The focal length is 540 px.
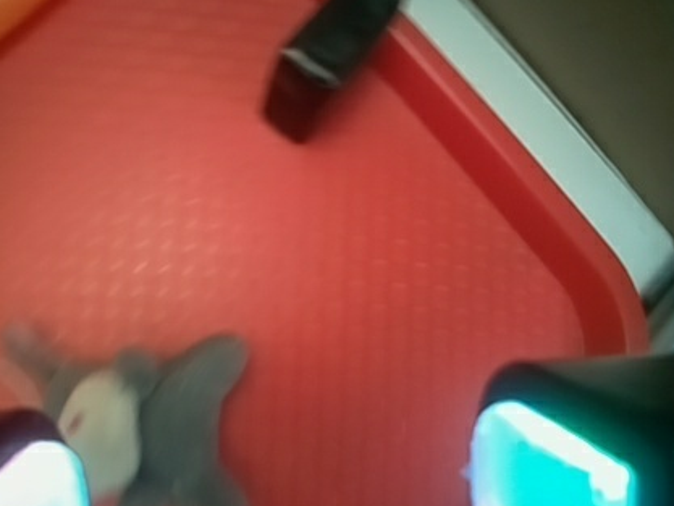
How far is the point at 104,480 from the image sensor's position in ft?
0.454

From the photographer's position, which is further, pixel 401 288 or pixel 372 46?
pixel 401 288

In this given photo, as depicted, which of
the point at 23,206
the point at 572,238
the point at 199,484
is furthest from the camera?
the point at 572,238

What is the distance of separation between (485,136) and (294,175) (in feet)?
0.244

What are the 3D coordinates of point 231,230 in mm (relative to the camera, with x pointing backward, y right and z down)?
(-194, -38, -8)

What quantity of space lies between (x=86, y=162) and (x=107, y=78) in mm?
34

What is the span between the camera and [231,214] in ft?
0.641

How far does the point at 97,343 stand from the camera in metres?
0.177

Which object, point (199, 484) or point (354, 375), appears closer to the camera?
point (199, 484)

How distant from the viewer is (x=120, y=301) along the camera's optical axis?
0.181 m

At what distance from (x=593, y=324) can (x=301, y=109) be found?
0.470ft

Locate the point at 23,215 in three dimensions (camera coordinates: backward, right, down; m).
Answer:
(-0.177, -0.110, -0.013)

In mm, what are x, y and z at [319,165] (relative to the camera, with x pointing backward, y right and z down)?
(-206, -7, -34)

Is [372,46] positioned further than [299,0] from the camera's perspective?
No

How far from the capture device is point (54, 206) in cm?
18.0

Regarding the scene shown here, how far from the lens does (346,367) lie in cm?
19.8

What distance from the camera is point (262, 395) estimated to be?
0.189 meters

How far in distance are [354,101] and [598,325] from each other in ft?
0.432

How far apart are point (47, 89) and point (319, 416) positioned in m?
0.156

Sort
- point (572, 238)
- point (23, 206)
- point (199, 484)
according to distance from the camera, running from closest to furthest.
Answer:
point (199, 484)
point (23, 206)
point (572, 238)

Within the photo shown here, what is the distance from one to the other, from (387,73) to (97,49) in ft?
0.369

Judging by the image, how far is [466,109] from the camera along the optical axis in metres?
0.207

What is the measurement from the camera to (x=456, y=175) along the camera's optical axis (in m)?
0.219
